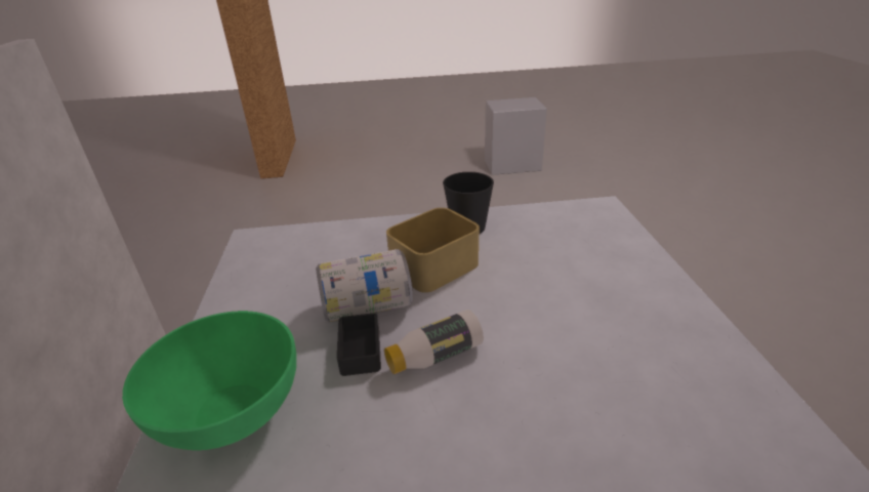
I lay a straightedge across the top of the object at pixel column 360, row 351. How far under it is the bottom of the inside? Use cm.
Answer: around 2 cm
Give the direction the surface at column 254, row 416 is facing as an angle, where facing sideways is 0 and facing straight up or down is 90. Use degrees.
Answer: around 9 deg
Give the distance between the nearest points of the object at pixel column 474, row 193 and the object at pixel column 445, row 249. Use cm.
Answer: around 2 cm
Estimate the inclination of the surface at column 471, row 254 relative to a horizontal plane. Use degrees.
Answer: around 90 deg
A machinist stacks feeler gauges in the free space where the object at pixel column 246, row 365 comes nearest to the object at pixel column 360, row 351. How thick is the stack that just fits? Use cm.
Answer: around 5 cm
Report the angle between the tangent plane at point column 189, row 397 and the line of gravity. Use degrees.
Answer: around 49 deg
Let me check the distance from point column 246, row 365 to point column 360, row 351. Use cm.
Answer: around 13 cm
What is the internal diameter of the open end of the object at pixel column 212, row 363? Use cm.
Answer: around 15 cm
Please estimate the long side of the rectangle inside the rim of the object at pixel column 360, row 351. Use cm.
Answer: around 7 cm
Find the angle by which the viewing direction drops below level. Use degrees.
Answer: around 33 deg
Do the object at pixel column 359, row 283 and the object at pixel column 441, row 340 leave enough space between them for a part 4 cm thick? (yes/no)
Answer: yes
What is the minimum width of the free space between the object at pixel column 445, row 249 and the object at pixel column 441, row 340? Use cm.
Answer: around 9 cm
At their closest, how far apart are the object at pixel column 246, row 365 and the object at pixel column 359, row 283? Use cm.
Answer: around 7 cm
